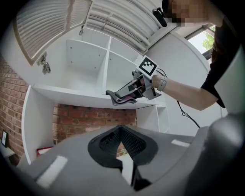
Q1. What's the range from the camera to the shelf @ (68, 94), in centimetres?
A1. 15.3 centimetres.

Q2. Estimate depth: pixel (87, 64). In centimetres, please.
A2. 38.2 centimetres.

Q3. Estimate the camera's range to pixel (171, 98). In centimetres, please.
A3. 78.5 centimetres.

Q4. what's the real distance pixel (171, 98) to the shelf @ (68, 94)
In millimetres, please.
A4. 1181 millimetres.

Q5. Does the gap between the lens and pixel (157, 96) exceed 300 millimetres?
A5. Nope.

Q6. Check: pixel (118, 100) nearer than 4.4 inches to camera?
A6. Nope.

